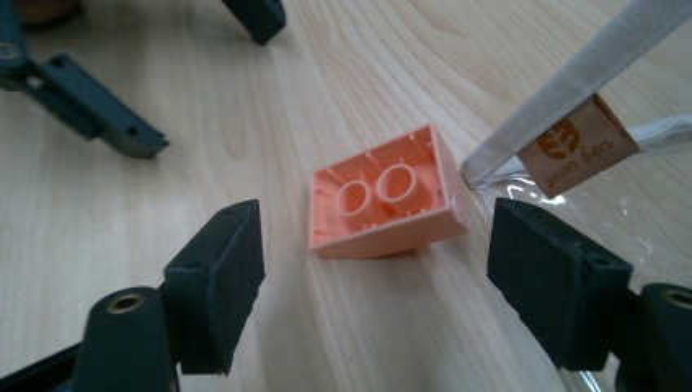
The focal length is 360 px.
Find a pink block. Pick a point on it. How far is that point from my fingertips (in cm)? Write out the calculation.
Where the fingertips would meet: at (373, 217), depth ≈ 11.2 cm
Pink block: at (385, 195), depth ≈ 11.5 cm
Forward = object depth - fingertip depth = 11.5 - 11.2 = 0.3 cm
Right of the fingertips ≈ 0.4 cm
Down from the fingertips ≈ -0.7 cm
Distance = sqrt(forward^2 + right^2 + down^2) = sqrt(0.3^2 + 0.4^2 + (-0.7)^2) = 0.9 cm
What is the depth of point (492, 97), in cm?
17.0
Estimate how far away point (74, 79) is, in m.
0.110
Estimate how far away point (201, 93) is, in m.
0.160
